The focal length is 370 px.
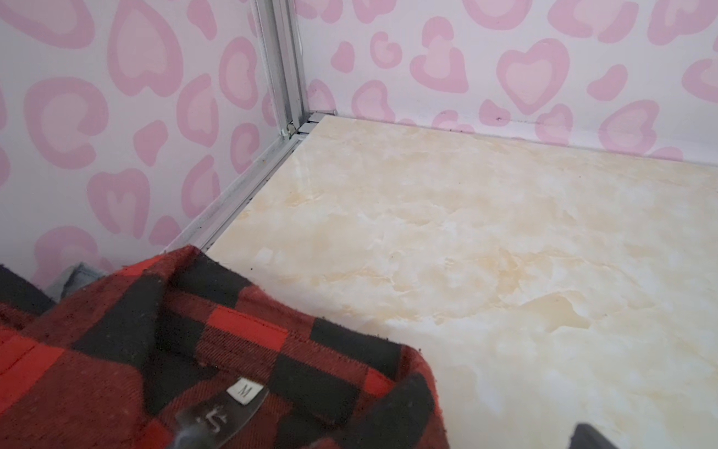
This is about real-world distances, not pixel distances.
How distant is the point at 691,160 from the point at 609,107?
0.108m

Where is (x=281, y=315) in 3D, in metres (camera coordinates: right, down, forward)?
(-0.034, 0.039, 0.171)

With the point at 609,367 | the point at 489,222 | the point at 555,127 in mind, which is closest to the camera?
the point at 609,367

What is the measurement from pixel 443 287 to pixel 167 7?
320 millimetres

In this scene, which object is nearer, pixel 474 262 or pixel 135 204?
pixel 474 262

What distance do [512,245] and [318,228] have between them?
15.9cm

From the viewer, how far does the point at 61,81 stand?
0.894ft

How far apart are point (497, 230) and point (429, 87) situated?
0.217 m

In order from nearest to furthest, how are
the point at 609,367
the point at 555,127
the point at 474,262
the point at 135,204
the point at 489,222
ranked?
the point at 609,367 < the point at 474,262 < the point at 489,222 < the point at 135,204 < the point at 555,127

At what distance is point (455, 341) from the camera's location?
0.748 feet

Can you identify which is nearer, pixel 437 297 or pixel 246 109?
pixel 437 297

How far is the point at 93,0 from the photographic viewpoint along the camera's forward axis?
28.2 cm

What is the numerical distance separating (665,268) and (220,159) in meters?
0.429

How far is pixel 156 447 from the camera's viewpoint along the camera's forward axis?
135 mm

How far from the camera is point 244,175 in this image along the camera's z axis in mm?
450

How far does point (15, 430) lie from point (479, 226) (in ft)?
0.926

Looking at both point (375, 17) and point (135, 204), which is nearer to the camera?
point (135, 204)

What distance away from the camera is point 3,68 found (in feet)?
0.795

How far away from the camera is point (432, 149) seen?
39.8 centimetres

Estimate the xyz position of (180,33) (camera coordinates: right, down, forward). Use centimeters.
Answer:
(-16.0, -16.1, 35.2)

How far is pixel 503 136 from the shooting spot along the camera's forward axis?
0.442 m

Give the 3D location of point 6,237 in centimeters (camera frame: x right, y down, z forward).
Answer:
(-22.6, 0.8, 25.7)

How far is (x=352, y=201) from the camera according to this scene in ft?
1.115
